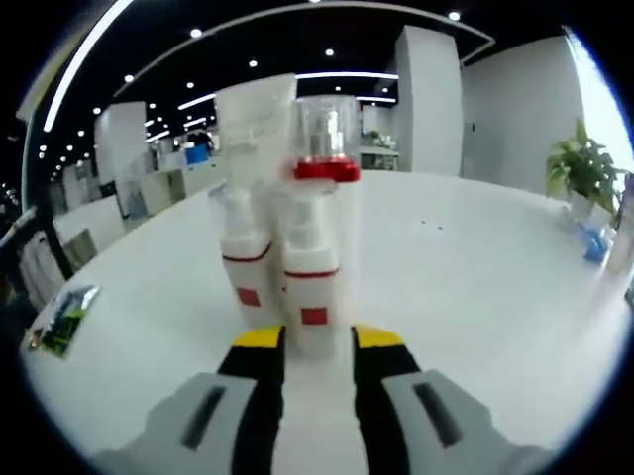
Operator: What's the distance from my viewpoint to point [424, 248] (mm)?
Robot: Somewhere near 260 mm.
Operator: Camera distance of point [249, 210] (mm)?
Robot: Approximately 108 mm.
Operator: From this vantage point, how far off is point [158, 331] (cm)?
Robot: The depth is 14.2 cm.
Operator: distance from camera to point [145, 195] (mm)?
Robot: Somewhere near 2438 mm.
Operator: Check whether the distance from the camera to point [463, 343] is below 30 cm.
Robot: Yes.
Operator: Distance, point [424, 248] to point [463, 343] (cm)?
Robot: My estimate is 15.7 cm.
